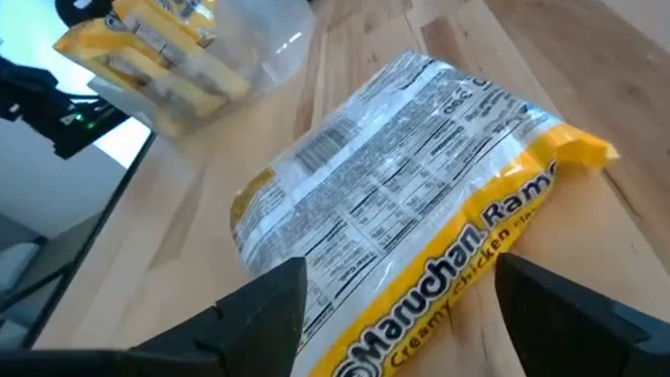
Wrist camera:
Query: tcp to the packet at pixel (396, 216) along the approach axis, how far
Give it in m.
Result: 0.022 metres
